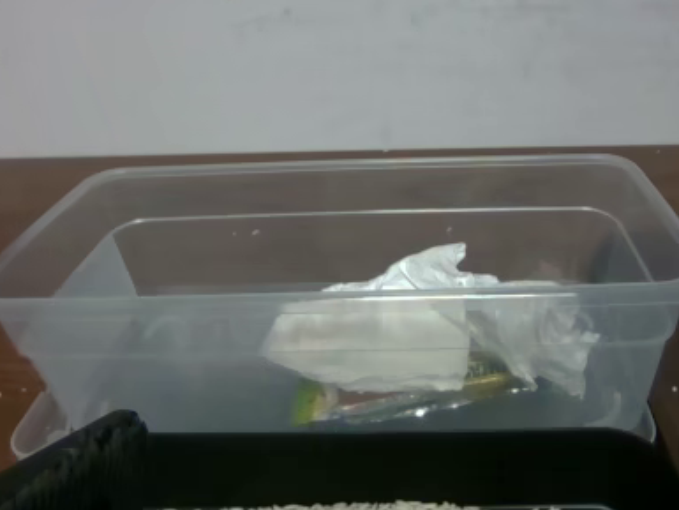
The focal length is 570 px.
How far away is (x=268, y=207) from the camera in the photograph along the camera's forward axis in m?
0.359

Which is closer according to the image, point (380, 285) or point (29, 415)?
point (380, 285)

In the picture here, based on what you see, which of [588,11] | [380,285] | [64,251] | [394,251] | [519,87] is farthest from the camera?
[519,87]

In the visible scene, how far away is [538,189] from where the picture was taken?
0.327 meters

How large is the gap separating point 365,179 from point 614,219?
0.146 m

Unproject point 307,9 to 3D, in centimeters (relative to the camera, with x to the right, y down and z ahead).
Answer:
(-3.0, -23.8, 55.6)

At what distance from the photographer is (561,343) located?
0.776 feet

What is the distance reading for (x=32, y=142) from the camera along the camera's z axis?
67.7 centimetres

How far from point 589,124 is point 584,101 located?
26mm

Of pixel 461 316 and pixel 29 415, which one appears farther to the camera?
pixel 29 415

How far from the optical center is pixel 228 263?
15.05 inches

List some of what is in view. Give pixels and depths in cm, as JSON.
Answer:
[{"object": "yellow-green wrapper", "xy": [395, 403], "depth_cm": 26.9}, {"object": "tissue", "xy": [420, 323], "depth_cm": 24.1}]

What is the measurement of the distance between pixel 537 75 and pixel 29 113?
54.2 cm

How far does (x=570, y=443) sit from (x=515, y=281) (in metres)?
0.153

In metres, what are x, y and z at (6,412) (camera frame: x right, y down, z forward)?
(-0.185, 0.088, 0.349)

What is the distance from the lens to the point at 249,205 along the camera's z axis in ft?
1.179

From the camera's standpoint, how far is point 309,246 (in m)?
0.373

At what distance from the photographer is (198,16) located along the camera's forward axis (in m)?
0.576
